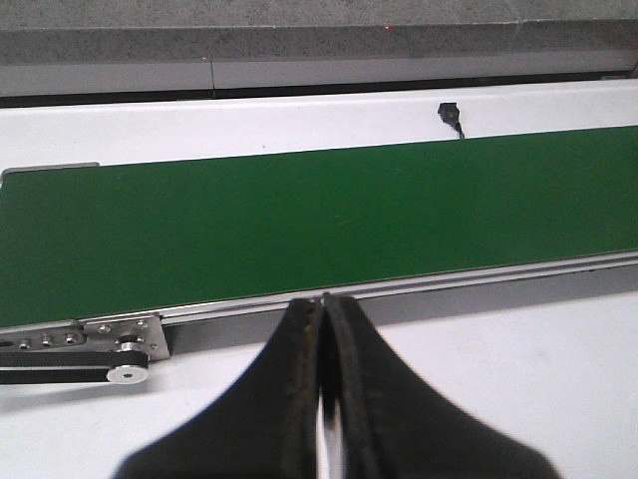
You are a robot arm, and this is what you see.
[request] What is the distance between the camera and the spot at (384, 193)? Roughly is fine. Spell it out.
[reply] forty-three centimetres
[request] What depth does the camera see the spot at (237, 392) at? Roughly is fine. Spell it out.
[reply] eight centimetres
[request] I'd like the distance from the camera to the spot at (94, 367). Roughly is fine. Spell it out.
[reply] thirty-three centimetres
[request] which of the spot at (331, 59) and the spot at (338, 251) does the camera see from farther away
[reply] the spot at (331, 59)
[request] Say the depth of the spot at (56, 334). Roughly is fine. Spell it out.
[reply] thirty-three centimetres
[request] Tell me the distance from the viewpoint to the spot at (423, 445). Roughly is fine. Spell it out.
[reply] six centimetres
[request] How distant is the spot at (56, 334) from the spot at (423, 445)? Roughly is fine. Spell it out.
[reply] thirty-three centimetres
